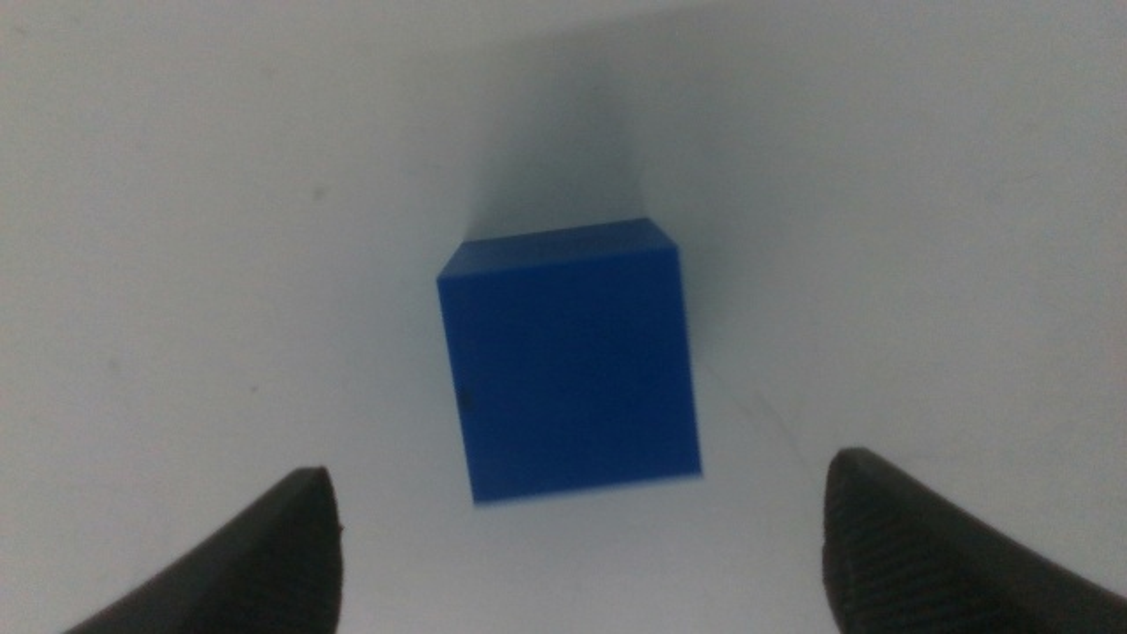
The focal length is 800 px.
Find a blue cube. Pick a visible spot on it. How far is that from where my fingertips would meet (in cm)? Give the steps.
Where the fingertips would meet: pixel (596, 512), depth ~ 11.9 cm
Blue cube: pixel (567, 361), depth ~ 16.3 cm
Forward = object depth - fingertip depth = 16.3 - 11.9 = 4.4 cm
Right of the fingertips ~ -0.5 cm
Down from the fingertips ~ -2.0 cm
Total distance = sqrt(forward**2 + right**2 + down**2) = sqrt(4.4**2 + (-0.5)**2 + (-2.0)**2) = 4.9 cm
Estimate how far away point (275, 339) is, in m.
0.214
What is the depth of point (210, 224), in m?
0.208
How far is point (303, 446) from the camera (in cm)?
22.1
